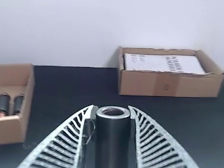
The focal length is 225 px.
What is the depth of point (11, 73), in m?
0.406
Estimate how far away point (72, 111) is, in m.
0.372
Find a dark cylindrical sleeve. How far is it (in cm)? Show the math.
Location: (112, 143)
Endpoints: (95, 142), (128, 143)
Span in the image = sqrt((128 - 95)**2 + (143 - 142)**2) = 33 px
Actual span ~ 1.9 cm
Distance from the camera = focal length * actual span / span in the image = 225 * 1.9 / 33 = 13.0 cm
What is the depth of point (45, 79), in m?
0.457
